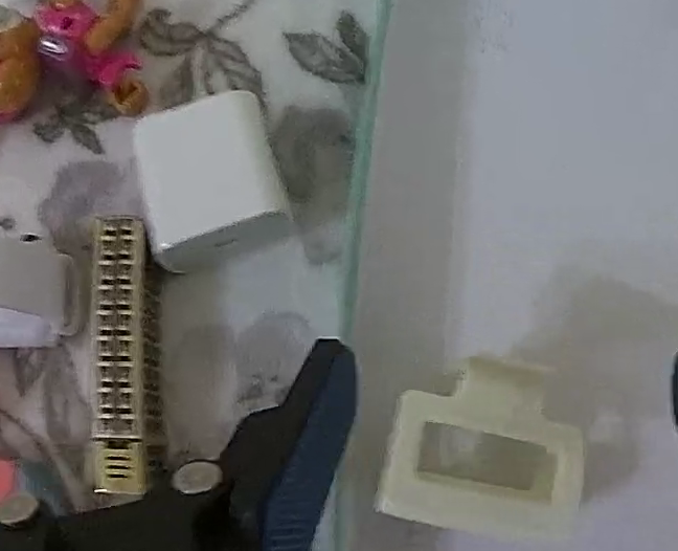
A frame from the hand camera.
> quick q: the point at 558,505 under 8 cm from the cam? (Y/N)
N
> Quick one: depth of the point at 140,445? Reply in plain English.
It's 17.3 cm away.
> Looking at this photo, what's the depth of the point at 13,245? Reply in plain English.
About 16.9 cm from the camera.
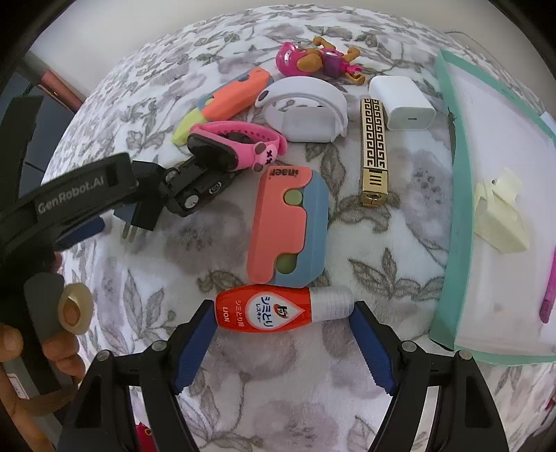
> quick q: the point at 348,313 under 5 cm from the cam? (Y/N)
N
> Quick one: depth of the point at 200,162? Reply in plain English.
It's 12.9 cm away.
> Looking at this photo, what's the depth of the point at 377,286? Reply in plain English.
About 11.9 cm from the camera.
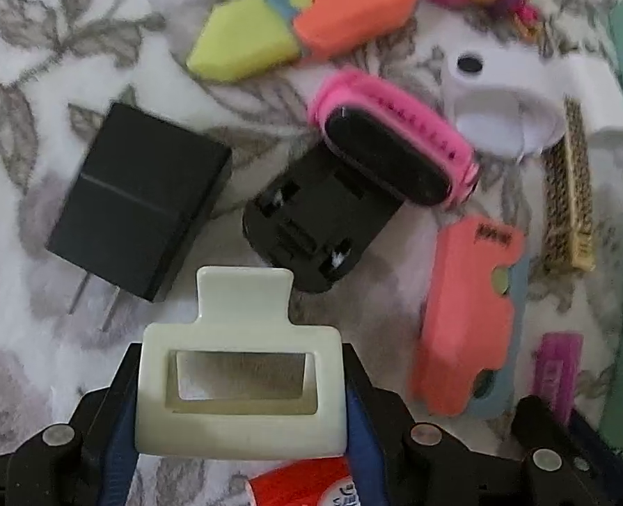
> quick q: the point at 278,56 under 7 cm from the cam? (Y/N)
N
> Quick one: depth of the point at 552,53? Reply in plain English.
It's 20.2 cm away.
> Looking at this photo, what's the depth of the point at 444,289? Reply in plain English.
About 14.6 cm from the camera.
